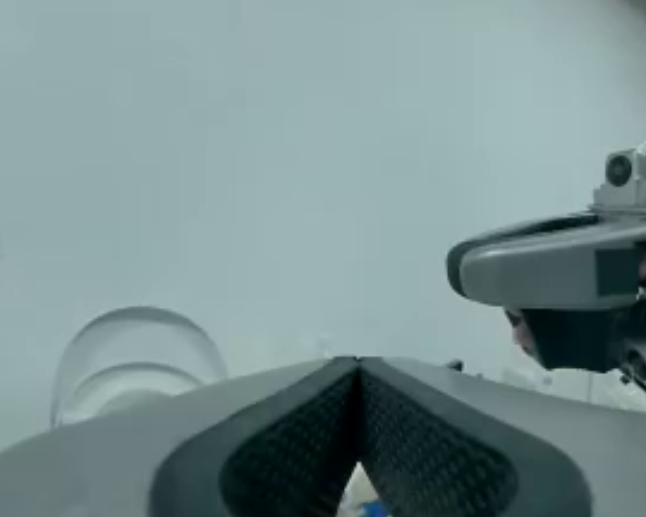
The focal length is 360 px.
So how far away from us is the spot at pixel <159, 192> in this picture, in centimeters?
It's 84.0 cm away.
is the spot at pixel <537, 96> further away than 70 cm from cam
yes
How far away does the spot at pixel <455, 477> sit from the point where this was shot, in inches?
The depth is 2.8 in.
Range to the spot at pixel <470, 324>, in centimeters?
Looks like 122.2 cm.
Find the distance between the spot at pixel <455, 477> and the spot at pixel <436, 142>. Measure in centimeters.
Somewhere around 110.9 cm.
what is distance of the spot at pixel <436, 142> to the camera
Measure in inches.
Its depth is about 41.3 in.
